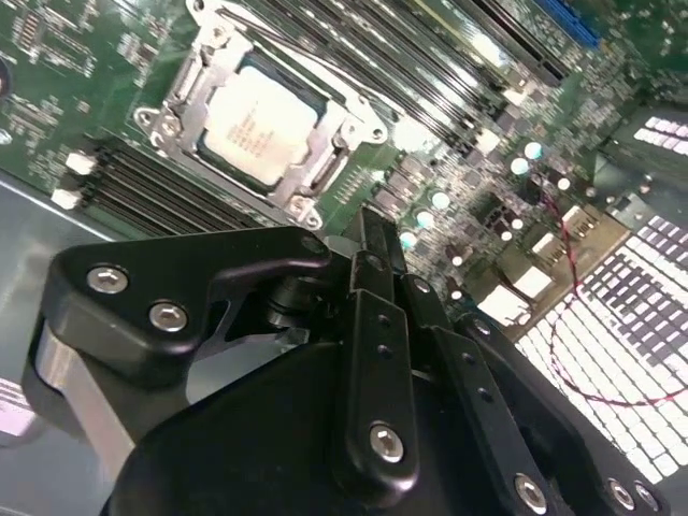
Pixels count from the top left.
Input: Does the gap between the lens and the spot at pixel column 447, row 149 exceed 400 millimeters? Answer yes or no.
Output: no
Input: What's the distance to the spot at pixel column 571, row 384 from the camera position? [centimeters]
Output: 18.4 centimeters
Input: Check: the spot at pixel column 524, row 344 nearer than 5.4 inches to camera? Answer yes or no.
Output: no
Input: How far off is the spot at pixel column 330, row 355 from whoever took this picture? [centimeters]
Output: 8.6 centimeters
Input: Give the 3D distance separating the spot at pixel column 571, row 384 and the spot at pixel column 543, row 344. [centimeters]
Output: 2.7 centimeters
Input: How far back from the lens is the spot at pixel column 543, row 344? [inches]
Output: 8.2 inches
